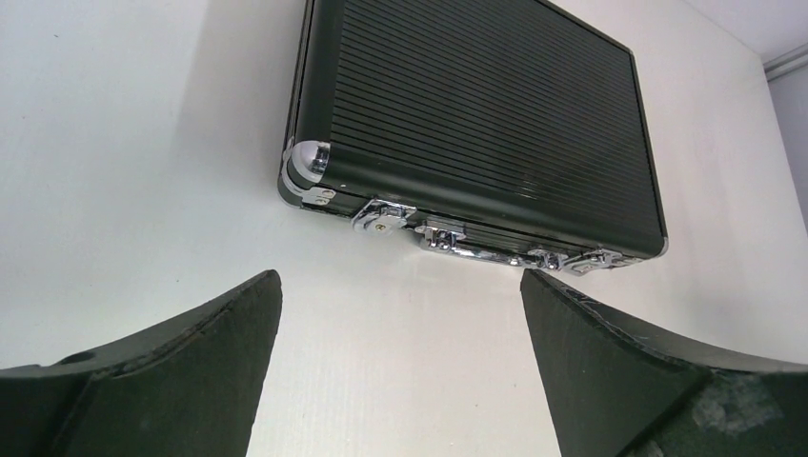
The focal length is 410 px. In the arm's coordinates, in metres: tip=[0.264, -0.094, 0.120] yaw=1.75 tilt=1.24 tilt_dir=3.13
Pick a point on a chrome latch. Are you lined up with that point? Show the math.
Chrome latch: pixel (382, 216)
Spot straight below the gripper: (312, 311)
Error right in the picture ≈ 0.023 m
Error up in the picture ≈ 0.049 m
Picture right, in the arm's axes = (cos(yaw), sin(yaw)) = (cos(1.75), sin(1.75)) = (-0.178, 0.984)
Picture up, in the arm's axes = (-sin(yaw), cos(yaw)) = (-0.984, -0.178)
Move = error right × picture right + error up × picture up = 0.023 × (-0.178, 0.984) + 0.049 × (-0.984, -0.178) = (-0.052, 0.014) m
Goal = tip + move = (0.264, -0.094) + (-0.052, 0.014) = (0.212, -0.080) m
Distance to move = √((-0.052)² + 0.014²) = 0.054 m
Lined up (within 0.02 m)? 0.054 ≥ 0.02, so no
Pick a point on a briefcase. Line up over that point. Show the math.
Briefcase: pixel (467, 140)
Spot straight below the gripper: (312, 311)
Error right in the picture ≈ 0.070 m
Error up in the picture ≈ 0.100 m
Picture right, in the arm's axes = (cos(yaw), sin(yaw)) = (cos(1.75), sin(1.75)) = (-0.178, 0.984)
Picture up, in the arm's axes = (-sin(yaw), cos(yaw)) = (-0.984, -0.178)
Move = error right × picture right + error up × picture up = 0.070 × (-0.178, 0.984) + 0.100 × (-0.984, -0.178) = (-0.111, 0.051) m
Goal = tip + move = (0.264, -0.094) + (-0.111, 0.051) = (0.153, -0.043) m
Distance to move = √((-0.111)² + 0.051²) = 0.122 m
Already lined up (within 0.02 m)? 0.122 ≥ 0.02, so no
